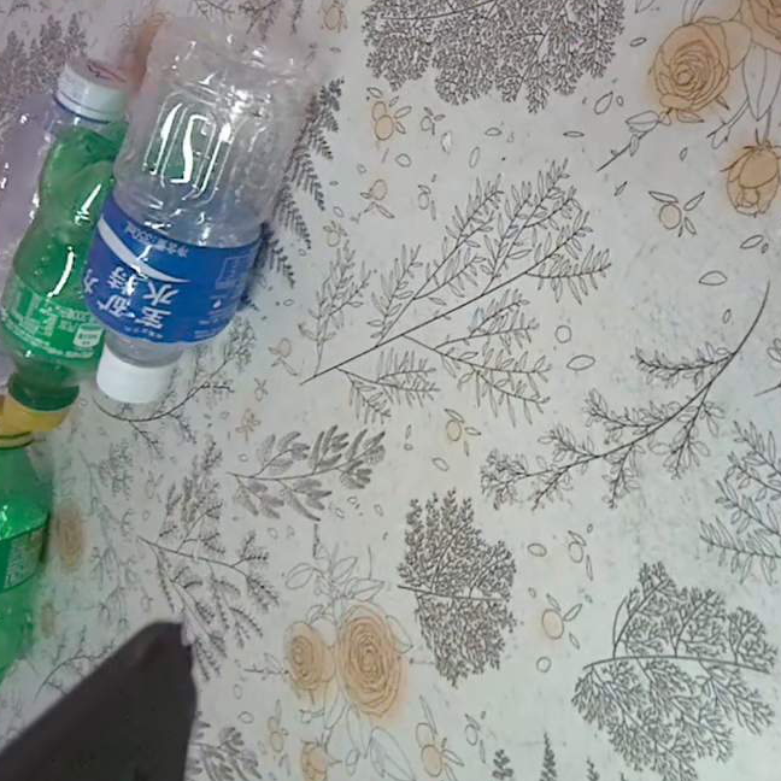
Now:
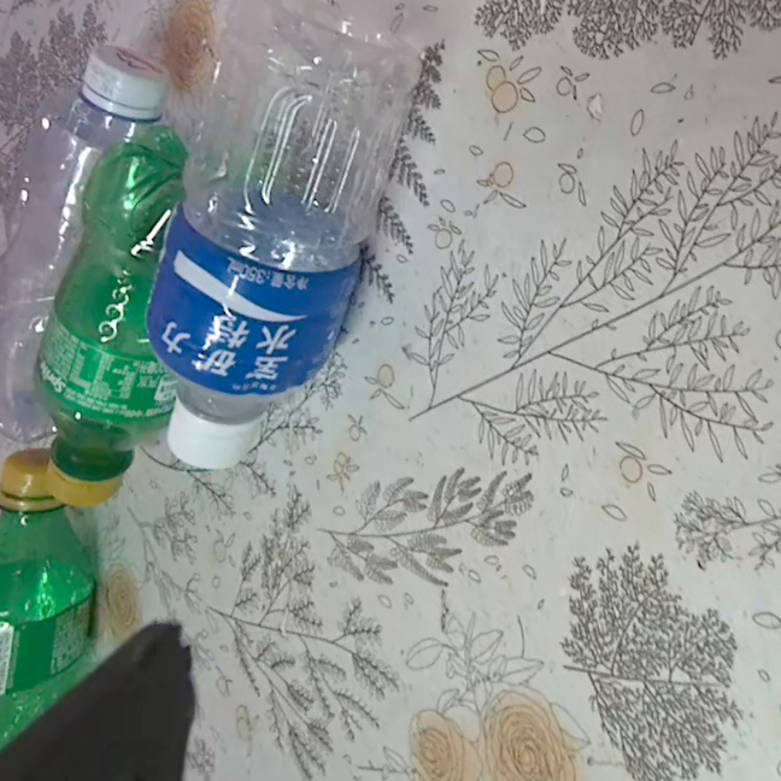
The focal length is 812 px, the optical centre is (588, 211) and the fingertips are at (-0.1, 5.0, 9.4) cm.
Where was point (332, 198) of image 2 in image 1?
[238, 198]
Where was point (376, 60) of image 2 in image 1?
[261, 81]
